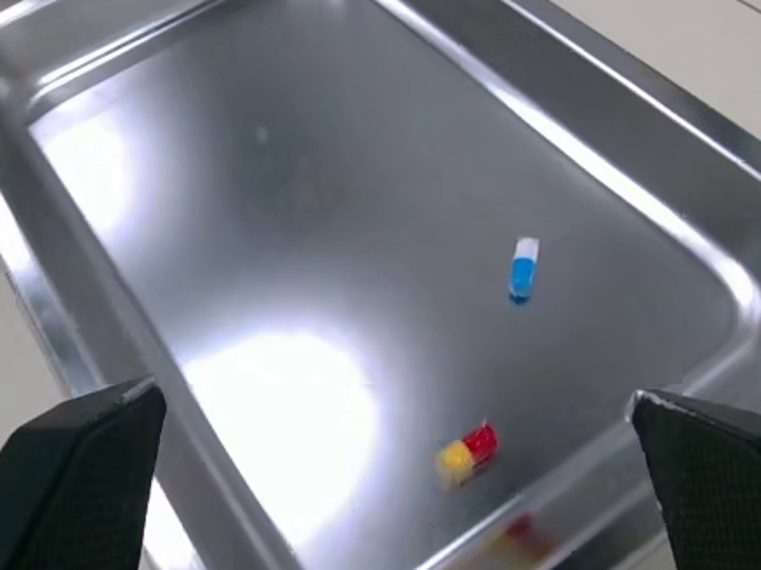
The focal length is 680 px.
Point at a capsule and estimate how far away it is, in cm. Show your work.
Position in the image: (475, 450)
Endpoints: (442, 476), (492, 430)
Size in the image = sqrt((492 - 442)^2 + (476 - 430)^2) = 68 px
Real size: about 1.9 cm
Depth = focal length * real size / size in the image = 680 * 1.9 / 68 = 19.0 cm
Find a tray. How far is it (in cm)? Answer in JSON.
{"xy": [258, 164], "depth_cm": 25.7}
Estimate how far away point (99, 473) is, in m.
0.076
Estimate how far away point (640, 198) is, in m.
0.224
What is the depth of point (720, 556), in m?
0.080
